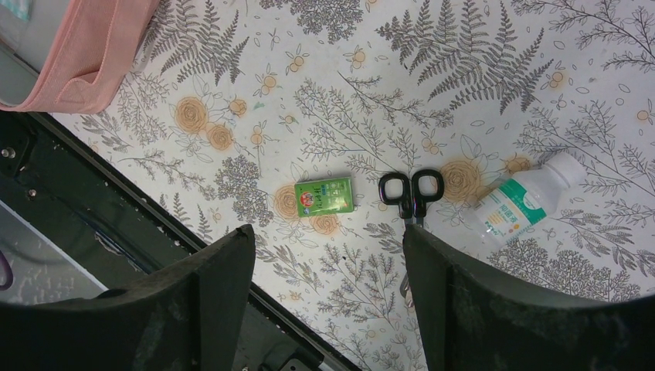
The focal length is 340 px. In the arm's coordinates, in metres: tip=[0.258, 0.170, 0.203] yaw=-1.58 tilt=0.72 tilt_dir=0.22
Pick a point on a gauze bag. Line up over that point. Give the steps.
Gauze bag: at (103, 26)
Spot straight below the gripper: (369, 173)
Error right in the image ≈ -0.241 m
Error up in the image ≈ 0.140 m
Image right, in the arm's axes = (cos(yaw), sin(yaw)) = (cos(-1.58), sin(-1.58)) = (-0.009, -1.000)
Image up, in the arm's axes = (-sin(yaw), cos(yaw)) = (1.000, -0.009)
Move = error right * image right + error up * image up = -0.241 * (-0.009, -1.000) + 0.140 * (1.000, -0.009) = (0.142, 0.240) m
Goal = tip + move = (0.258, 0.170) + (0.142, 0.240) = (0.400, 0.410) m
Length of the move = sqrt(0.142^2 + 0.240^2) = 0.279 m
Lined up before moving (within 0.02 m)? 0.279 >= 0.02, so no
